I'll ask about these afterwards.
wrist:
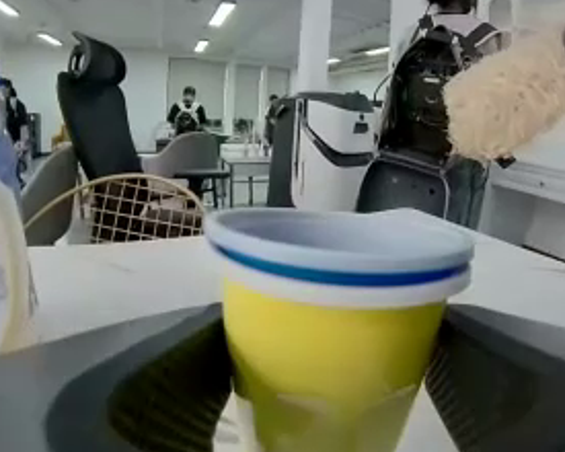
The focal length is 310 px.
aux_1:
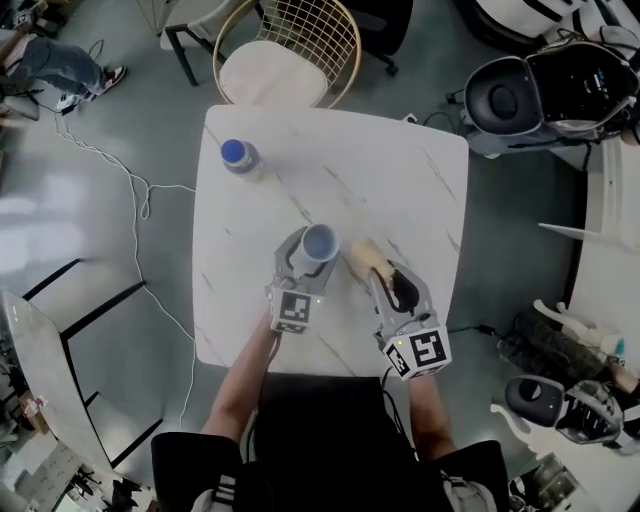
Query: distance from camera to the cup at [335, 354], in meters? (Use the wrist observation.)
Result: ~0.06 m
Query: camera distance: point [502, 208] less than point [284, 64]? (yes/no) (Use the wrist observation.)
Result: Yes
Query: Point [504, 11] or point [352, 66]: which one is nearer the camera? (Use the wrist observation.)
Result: Point [504, 11]
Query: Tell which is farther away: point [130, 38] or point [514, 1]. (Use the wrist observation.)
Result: Point [130, 38]
